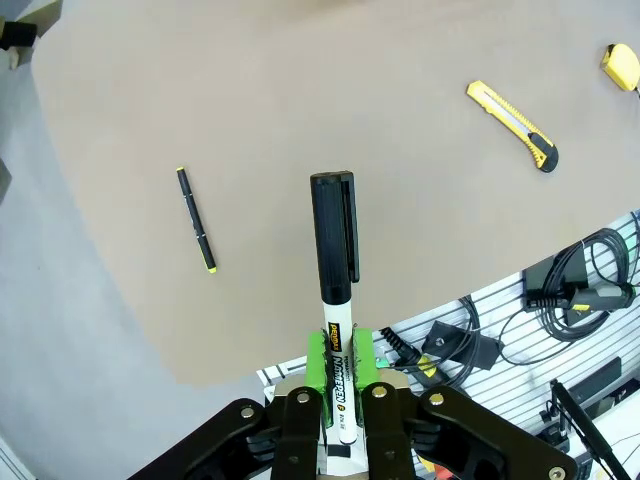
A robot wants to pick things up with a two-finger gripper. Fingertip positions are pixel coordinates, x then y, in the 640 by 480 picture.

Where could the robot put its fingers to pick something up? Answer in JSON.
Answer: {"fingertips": [[506, 138], [526, 109]]}

